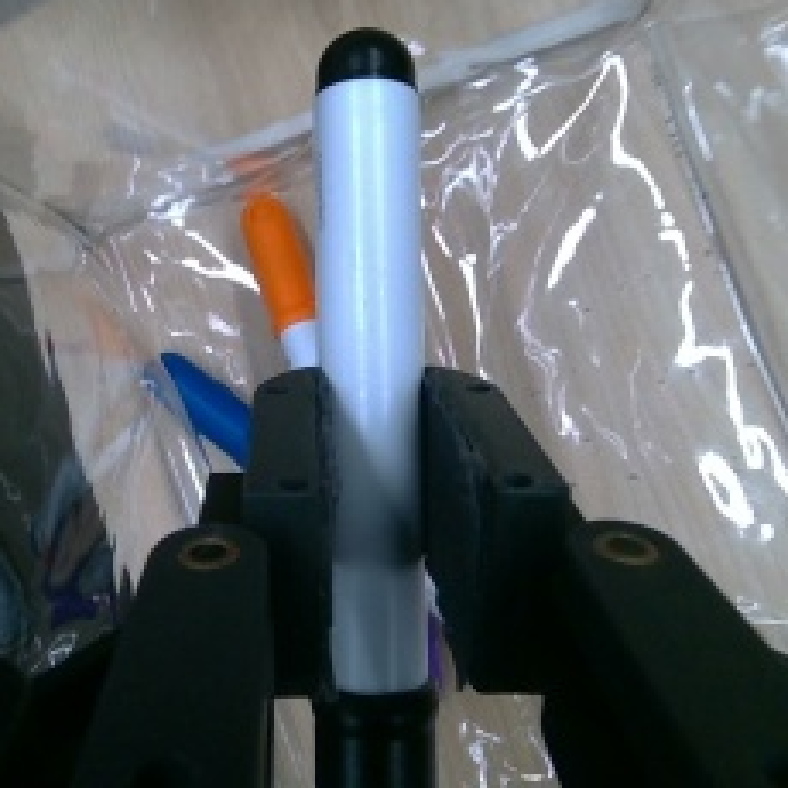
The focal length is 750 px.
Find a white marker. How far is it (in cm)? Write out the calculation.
Position in the image: (364, 111)
Opposite edges: (324, 363), (424, 362)
Apparent span = √((424 − 324)² + (363 − 362)²) = 100 px
True span ≈ 1.4 cm
Distance from the camera = focal length × true span ÷ apparent span = 750 × 1.4 ÷ 100 = 10.5 cm
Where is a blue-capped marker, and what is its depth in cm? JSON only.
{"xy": [220, 416], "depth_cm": 23.0}
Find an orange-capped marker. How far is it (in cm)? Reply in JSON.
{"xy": [275, 248], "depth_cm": 23.1}
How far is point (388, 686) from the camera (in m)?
0.10
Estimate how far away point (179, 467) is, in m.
0.25
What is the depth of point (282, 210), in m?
0.24
